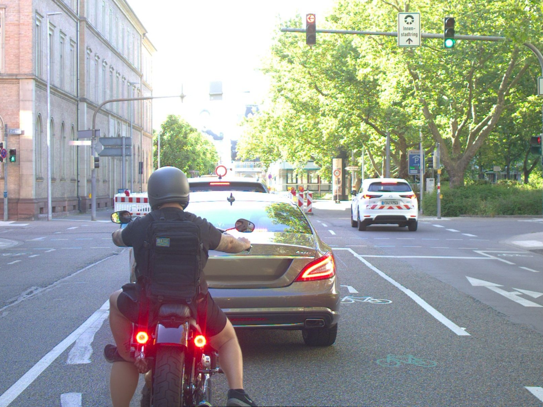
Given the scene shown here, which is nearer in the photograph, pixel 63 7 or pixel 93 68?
pixel 63 7

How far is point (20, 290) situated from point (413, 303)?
5896 mm

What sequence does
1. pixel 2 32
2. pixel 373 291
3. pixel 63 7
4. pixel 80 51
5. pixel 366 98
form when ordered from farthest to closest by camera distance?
pixel 366 98 → pixel 80 51 → pixel 63 7 → pixel 2 32 → pixel 373 291

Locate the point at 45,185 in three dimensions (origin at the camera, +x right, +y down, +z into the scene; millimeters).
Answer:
(-9459, -752, 48541)

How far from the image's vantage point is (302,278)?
9.66 m

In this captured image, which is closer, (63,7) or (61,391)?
(61,391)

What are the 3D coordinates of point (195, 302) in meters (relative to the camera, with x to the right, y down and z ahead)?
(-0.44, 0.57, 6.76)

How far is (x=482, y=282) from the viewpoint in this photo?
18.5 meters

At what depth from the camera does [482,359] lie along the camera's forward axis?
33.8 feet

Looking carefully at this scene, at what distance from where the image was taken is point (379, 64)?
59.9m

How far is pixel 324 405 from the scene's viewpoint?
806 cm

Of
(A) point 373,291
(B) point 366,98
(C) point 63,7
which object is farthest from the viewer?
(B) point 366,98

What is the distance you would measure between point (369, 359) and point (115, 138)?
182 feet

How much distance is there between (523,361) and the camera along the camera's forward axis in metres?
10.2

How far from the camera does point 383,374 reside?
928 centimetres

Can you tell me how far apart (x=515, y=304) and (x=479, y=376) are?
5931 mm

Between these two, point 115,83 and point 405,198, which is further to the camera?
point 115,83

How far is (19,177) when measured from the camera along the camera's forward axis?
4821 centimetres

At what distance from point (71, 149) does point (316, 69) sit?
24.1 meters

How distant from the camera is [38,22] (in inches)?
1895

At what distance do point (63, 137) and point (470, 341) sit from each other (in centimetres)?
4413

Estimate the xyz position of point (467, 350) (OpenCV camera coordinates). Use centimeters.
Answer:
(183, 137, 1092)

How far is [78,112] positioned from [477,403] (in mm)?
50741
